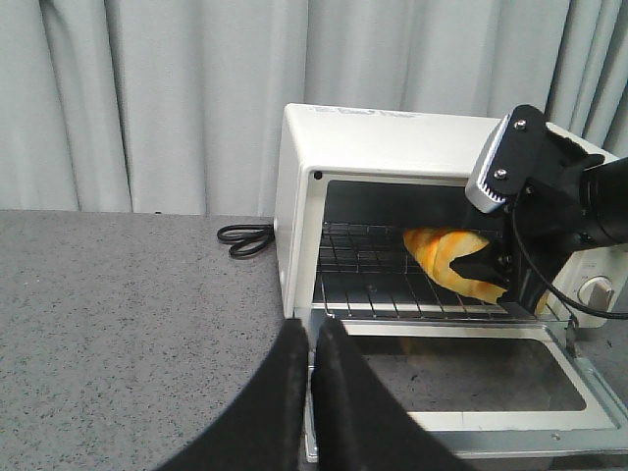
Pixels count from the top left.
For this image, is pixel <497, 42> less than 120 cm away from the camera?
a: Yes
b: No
a
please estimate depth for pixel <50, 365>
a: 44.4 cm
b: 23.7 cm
a
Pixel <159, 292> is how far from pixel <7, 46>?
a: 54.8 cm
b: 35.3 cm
b
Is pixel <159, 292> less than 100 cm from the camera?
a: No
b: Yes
b
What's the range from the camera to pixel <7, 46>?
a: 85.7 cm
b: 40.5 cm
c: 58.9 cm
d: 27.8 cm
c
